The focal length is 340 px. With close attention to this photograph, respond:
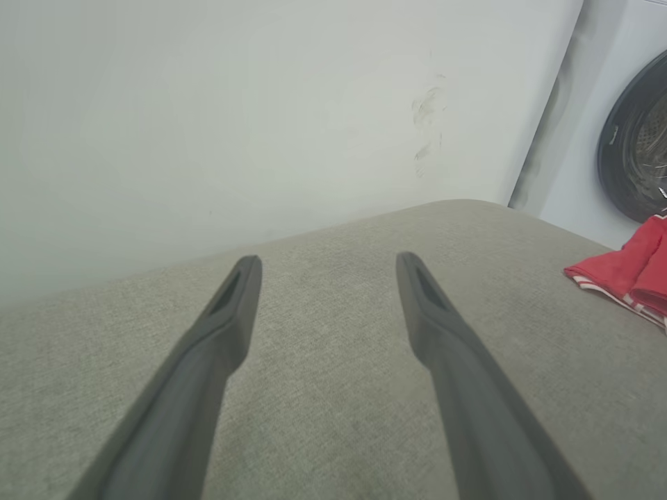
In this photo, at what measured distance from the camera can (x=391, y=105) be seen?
1.915 feet

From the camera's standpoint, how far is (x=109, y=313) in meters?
0.232

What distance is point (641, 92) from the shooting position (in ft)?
2.332

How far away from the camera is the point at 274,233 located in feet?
1.828

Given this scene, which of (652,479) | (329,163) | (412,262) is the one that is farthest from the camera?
(329,163)

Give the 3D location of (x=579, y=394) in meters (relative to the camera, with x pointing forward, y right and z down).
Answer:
(0.197, 0.147, 0.087)

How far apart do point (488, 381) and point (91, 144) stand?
16.94 inches

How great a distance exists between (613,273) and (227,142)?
0.454 meters

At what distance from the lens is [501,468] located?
0.175ft

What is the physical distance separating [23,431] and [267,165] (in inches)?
15.78

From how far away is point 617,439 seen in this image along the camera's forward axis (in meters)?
0.174

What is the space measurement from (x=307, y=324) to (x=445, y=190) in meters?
0.657

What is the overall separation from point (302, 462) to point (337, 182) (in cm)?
48.7

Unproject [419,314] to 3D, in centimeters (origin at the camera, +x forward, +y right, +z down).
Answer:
(8.1, 2.0, 1.5)

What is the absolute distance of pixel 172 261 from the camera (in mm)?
468

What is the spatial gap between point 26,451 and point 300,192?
453 mm

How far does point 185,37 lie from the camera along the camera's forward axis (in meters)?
0.363

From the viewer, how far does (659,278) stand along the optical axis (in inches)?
10.87

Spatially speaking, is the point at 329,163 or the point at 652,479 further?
the point at 329,163

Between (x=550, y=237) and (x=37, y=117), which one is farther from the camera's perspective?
(x=550, y=237)

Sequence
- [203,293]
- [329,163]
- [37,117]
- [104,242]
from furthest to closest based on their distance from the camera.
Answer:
[329,163]
[104,242]
[37,117]
[203,293]

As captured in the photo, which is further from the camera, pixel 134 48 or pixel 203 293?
pixel 134 48

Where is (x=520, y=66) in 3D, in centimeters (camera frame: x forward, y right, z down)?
(73.7, 42.6, -42.0)
